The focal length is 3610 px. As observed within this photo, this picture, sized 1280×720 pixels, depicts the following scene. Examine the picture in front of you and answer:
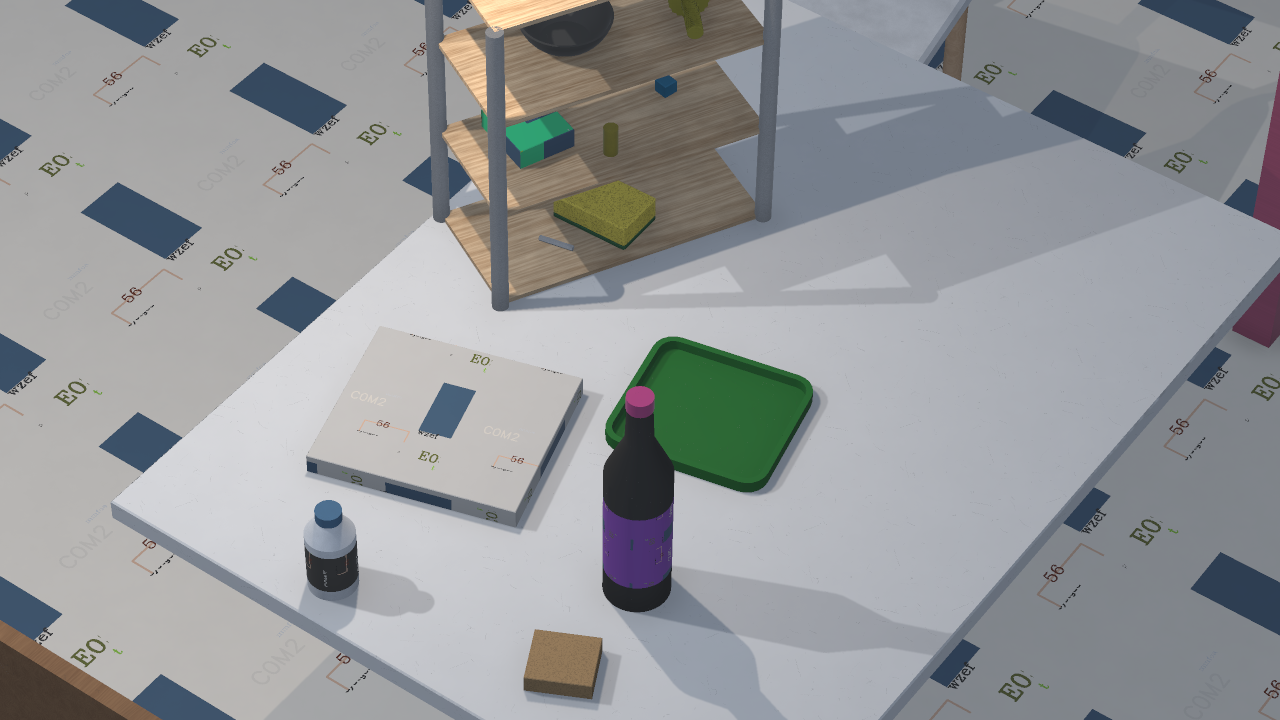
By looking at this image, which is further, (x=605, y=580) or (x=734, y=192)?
(x=734, y=192)

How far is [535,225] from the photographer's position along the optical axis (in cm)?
435.9

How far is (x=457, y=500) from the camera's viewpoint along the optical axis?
4.03 metres

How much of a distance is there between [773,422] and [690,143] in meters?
0.36

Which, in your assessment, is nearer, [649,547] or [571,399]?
[649,547]

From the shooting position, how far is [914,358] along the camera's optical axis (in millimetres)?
4219

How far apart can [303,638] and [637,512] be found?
1113 mm

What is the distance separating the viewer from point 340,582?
12.893 ft

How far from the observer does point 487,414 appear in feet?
13.49

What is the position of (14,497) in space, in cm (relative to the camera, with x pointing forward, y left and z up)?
(499.4, 86.4, -19.0)

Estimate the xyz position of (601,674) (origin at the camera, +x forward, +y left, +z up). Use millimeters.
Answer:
(3881, 41, -338)

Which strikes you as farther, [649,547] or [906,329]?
[906,329]

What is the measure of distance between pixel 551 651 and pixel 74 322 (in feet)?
5.19

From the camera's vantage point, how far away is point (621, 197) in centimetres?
434.3

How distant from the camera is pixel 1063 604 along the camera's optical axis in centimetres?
488.2

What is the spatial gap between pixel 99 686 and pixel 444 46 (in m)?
0.95

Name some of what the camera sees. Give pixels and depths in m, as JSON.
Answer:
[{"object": "box", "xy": [446, 426], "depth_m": 4.097}, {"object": "sponge", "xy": [609, 212], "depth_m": 4.325}]

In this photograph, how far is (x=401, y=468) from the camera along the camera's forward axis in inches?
159.51
